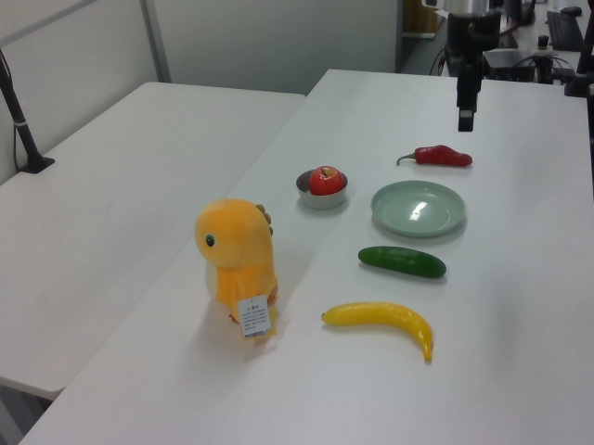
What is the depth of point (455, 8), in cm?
79.7
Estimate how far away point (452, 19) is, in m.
0.83
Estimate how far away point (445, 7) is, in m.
0.81
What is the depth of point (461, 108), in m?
0.83
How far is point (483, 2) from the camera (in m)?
0.78
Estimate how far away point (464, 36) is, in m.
0.81
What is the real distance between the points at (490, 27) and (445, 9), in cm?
6.8
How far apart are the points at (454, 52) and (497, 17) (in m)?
0.08
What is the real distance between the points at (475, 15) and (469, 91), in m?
0.10
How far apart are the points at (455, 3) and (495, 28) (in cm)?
7.0
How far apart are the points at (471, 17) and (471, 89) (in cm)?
10.1
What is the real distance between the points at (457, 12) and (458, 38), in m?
0.04
